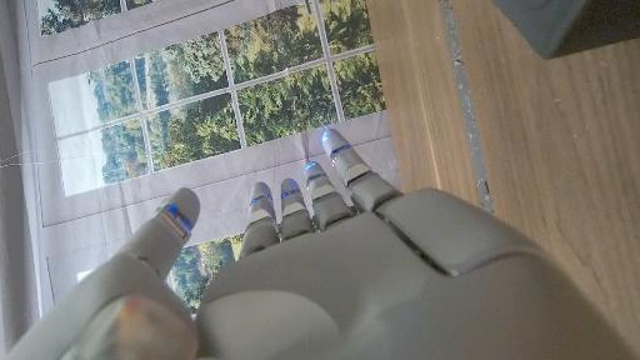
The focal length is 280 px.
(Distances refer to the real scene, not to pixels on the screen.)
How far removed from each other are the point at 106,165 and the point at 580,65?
27.14 inches

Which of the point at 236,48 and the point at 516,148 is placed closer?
the point at 516,148

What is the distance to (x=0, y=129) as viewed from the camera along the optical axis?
51.2 centimetres

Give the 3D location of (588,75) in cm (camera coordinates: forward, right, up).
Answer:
(17.2, 14.5, 5.3)

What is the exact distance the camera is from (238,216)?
21.09 inches

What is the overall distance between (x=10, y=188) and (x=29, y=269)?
0.161 metres

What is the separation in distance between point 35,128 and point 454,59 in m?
0.782

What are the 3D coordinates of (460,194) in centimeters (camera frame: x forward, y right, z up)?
(33.5, 15.3, -1.4)

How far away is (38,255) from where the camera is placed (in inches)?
20.41

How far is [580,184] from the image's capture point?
0.190 meters

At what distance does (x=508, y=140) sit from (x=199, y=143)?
1.619 ft

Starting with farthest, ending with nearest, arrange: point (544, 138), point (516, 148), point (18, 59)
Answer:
point (18, 59)
point (516, 148)
point (544, 138)

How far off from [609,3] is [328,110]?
0.455 m

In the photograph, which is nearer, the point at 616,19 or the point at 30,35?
the point at 616,19

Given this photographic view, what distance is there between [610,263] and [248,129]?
49.3 cm

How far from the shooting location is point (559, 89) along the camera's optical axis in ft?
0.621

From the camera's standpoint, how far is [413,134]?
0.441 m

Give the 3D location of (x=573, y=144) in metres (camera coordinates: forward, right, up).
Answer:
(0.189, 0.150, 0.020)

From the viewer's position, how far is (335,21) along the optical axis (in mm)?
551

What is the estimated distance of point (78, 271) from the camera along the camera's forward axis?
52.1cm

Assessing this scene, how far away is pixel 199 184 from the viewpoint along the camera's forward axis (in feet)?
1.756

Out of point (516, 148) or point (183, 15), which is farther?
point (183, 15)

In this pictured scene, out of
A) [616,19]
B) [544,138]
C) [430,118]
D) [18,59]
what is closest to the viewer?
[616,19]
